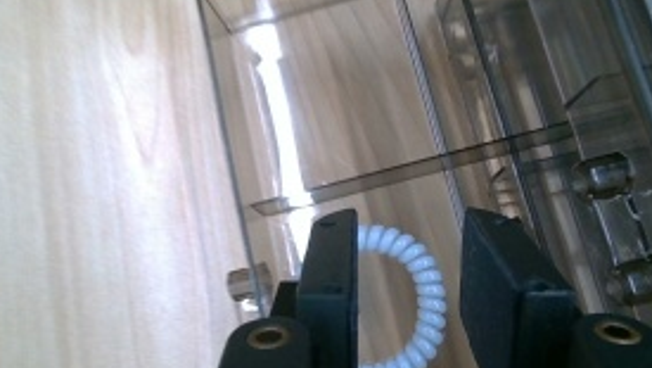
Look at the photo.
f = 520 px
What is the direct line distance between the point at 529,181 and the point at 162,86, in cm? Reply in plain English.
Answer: The distance is about 15.7 cm.
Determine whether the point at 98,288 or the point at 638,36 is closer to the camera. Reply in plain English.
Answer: Pretty sure it's the point at 638,36.
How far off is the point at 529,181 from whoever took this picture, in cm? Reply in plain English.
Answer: The depth is 20.8 cm.
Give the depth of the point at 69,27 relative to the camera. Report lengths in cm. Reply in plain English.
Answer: Approximately 23.1 cm.
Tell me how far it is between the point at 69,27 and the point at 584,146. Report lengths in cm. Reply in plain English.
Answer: Roughly 20.9 cm in a straight line.
